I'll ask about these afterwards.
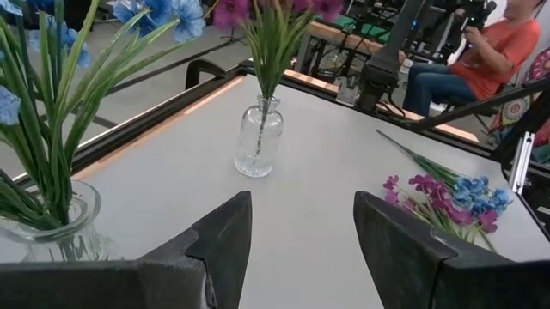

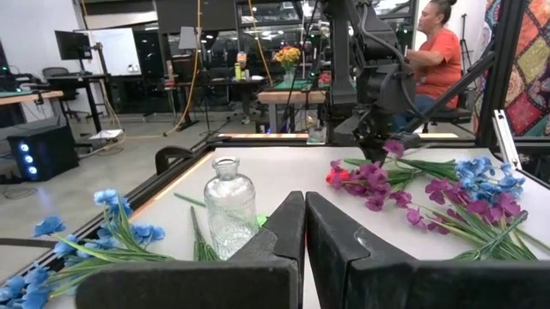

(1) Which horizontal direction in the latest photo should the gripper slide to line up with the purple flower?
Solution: right
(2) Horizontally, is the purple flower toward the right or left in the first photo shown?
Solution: right
